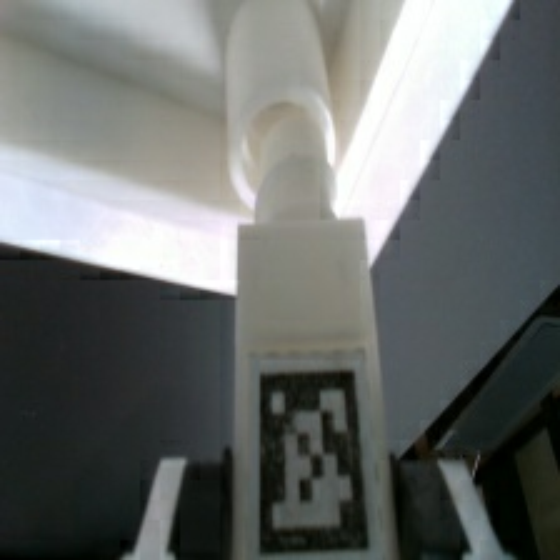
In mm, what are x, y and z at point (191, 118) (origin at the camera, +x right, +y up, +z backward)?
(-32, 31, -138)

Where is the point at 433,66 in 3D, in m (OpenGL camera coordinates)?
(0.041, 0.032, -0.108)

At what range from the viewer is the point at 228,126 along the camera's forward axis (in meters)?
0.120

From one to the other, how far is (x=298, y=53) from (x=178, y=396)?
0.570 ft

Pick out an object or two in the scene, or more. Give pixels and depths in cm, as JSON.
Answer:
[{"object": "leg", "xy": [306, 326], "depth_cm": 7.8}]

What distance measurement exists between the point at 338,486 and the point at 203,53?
0.094 meters

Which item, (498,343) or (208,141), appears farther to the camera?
(498,343)

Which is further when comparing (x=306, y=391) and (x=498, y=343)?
(x=498, y=343)

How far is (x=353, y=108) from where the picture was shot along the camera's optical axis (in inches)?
4.72

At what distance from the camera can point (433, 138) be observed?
12.1cm

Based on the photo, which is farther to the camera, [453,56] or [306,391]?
[453,56]

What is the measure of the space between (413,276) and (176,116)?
135 millimetres

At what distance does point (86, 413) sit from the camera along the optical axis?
0.251 m

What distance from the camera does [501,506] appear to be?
2.094 meters

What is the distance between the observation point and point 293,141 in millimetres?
100

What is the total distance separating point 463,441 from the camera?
1.081 m

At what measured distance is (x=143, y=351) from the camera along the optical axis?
22.3cm

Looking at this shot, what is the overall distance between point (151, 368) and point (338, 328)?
7.06 inches
